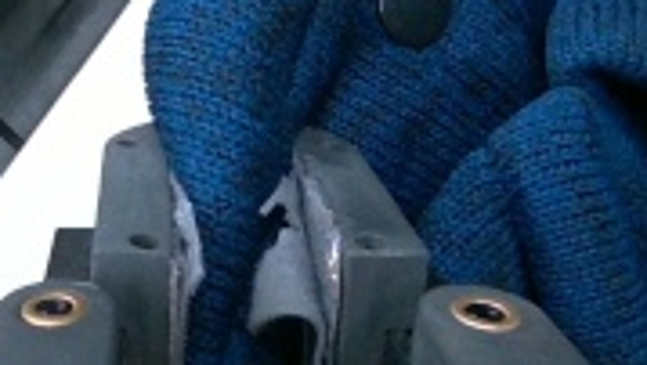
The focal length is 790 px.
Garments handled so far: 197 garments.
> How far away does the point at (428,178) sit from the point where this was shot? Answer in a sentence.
It's 10.4 centimetres away.
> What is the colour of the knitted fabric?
Blue with dark flecks
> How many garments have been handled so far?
So far, 197 garments have been handled.
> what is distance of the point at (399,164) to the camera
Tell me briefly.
10.2 centimetres.
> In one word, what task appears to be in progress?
Grasping
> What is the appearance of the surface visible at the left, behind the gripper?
A bright white surface
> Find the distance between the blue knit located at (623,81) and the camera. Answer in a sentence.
The camera is 11.6 centimetres from the blue knit located at (623,81).
